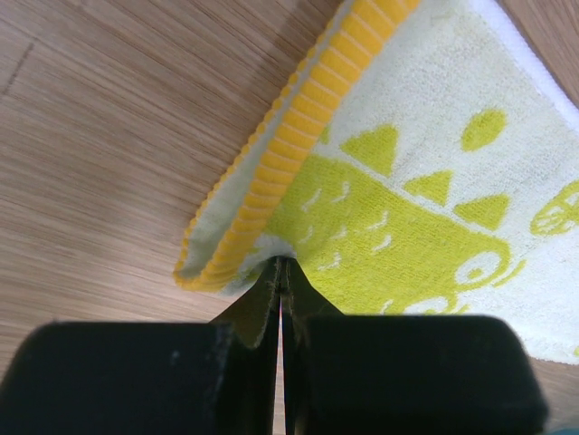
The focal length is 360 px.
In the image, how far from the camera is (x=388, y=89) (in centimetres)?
10.9

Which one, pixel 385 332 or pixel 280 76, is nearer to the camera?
pixel 385 332

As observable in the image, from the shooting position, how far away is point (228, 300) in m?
0.16

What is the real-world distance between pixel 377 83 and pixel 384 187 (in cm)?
4.0

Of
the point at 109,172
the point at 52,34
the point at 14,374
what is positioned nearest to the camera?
the point at 14,374

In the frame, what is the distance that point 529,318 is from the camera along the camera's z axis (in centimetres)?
23.1

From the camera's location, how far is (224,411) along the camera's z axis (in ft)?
0.11

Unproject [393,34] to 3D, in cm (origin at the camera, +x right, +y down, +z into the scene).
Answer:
(2.9, -5.1, 9.8)

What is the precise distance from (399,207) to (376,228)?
0.042ft

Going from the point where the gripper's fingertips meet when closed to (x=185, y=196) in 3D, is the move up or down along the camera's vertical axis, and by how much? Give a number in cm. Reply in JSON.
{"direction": "up", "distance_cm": 2.6}

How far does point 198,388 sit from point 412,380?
1.8 centimetres

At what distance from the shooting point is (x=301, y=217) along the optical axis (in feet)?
0.44

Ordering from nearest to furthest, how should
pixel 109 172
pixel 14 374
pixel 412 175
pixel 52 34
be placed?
pixel 14 374
pixel 52 34
pixel 109 172
pixel 412 175

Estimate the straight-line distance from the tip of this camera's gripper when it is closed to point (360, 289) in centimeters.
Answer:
4.6

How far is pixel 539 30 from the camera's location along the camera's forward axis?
4.17 inches

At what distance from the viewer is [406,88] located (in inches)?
4.31

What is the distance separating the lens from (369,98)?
0.358 ft

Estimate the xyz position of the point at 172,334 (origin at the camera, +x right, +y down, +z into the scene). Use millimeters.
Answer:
(-11, 11, 32)

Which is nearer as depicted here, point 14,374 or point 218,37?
point 14,374

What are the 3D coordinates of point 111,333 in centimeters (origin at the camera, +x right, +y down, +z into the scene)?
(-1.6, 1.1, 3.2)

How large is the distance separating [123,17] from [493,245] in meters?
0.17

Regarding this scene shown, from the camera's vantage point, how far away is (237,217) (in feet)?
0.41

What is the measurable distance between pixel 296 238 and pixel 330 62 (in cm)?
6.8

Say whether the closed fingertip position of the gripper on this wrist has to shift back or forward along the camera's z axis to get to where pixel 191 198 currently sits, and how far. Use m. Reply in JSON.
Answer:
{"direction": "back", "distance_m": 0.028}

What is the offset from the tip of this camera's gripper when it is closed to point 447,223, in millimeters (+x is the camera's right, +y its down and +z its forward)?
(72, -17, 5)

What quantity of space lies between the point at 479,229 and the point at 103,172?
15.5cm

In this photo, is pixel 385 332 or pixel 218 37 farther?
pixel 218 37
